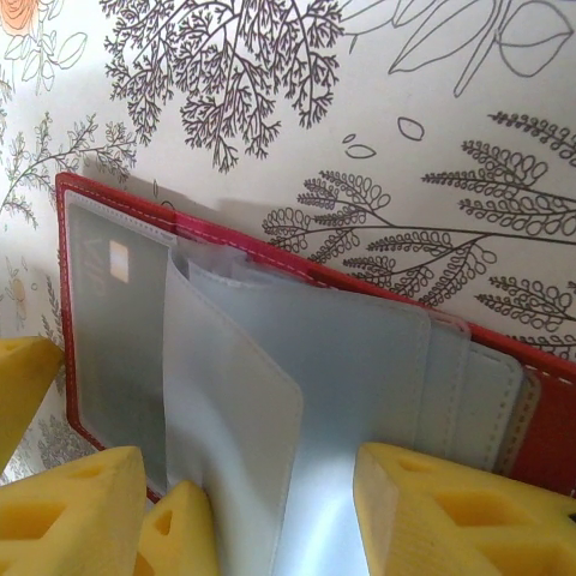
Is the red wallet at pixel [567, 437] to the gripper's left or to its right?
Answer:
Right
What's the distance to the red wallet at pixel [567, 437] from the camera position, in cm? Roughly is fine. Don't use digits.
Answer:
Seven centimetres
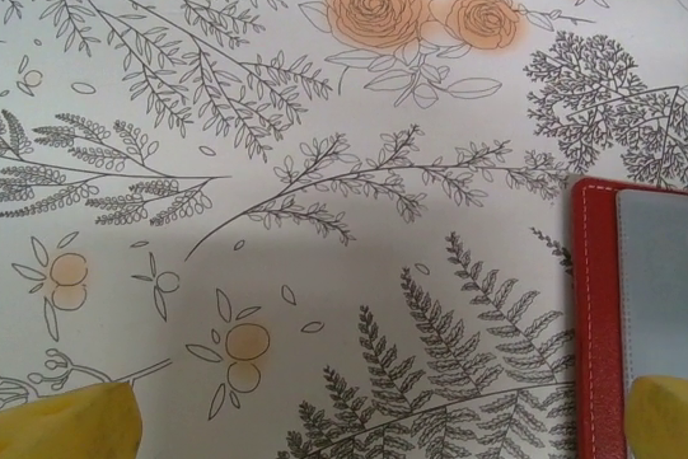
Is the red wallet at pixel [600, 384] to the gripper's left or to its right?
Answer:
Right
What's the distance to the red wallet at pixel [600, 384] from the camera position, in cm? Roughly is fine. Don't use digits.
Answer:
Fifteen centimetres
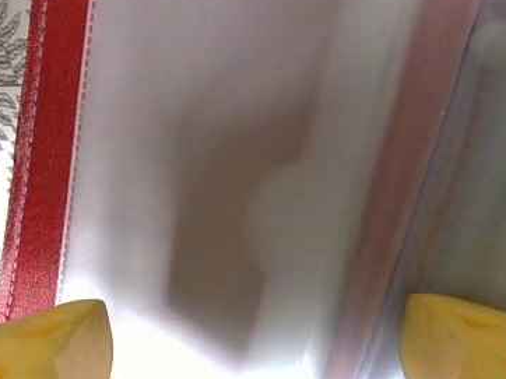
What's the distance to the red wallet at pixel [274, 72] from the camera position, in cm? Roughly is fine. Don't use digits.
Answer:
Nine centimetres
